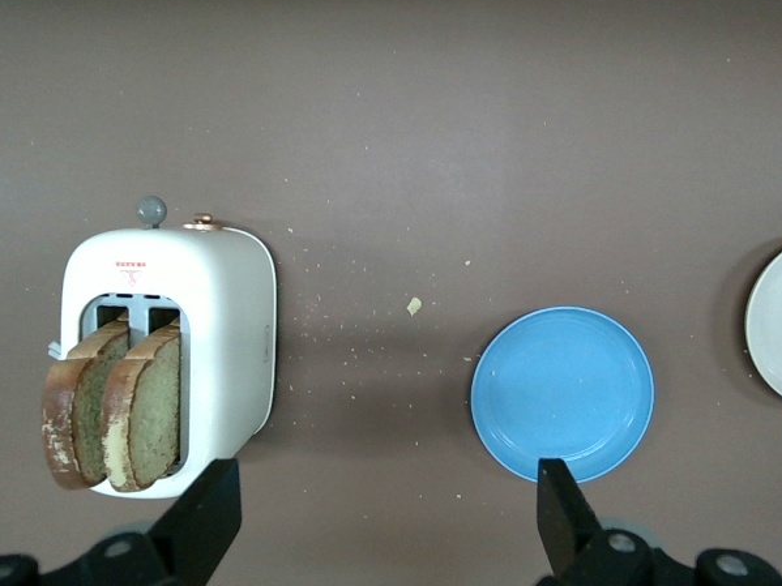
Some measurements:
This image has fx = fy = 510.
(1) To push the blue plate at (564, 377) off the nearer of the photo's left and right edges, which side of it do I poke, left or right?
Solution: left
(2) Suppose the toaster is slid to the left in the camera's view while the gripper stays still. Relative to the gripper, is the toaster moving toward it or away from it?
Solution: away from it
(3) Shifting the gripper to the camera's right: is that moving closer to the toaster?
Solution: no
